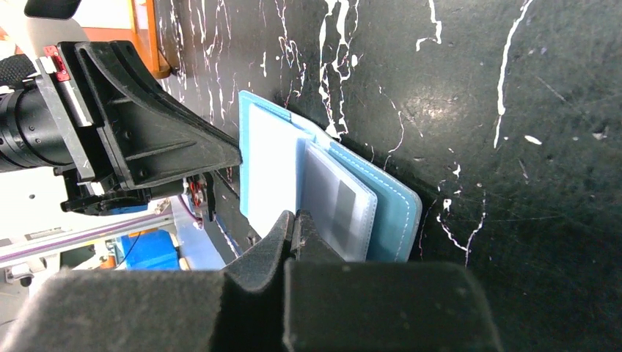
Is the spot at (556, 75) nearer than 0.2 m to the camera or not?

yep

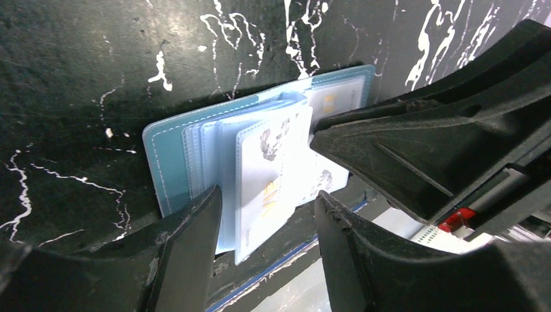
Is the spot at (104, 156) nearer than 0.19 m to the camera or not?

yep

